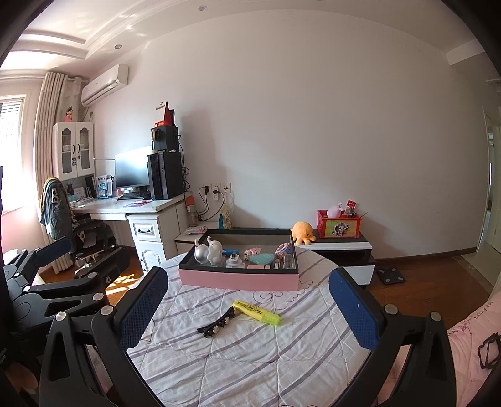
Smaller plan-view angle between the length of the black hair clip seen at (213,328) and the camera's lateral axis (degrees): 45°
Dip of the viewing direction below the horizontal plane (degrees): 14°
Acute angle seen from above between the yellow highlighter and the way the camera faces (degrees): 52°
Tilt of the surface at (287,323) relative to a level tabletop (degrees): 0°
